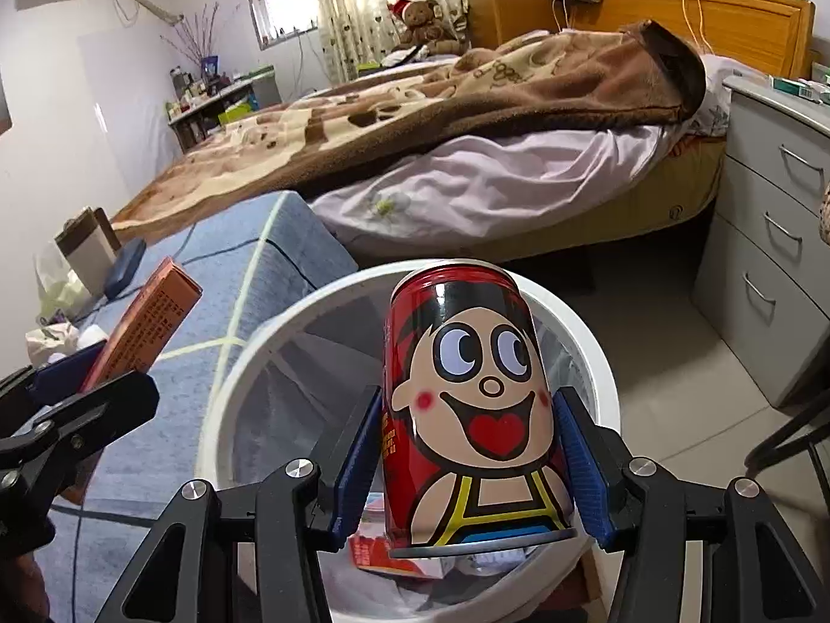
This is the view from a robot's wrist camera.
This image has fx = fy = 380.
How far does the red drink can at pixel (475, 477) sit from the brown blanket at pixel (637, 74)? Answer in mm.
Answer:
771
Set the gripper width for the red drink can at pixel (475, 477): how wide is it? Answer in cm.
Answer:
4
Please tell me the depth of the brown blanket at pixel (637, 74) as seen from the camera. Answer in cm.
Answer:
57
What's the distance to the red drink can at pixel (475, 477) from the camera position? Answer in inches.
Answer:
3
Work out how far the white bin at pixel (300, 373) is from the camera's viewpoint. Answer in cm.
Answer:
25
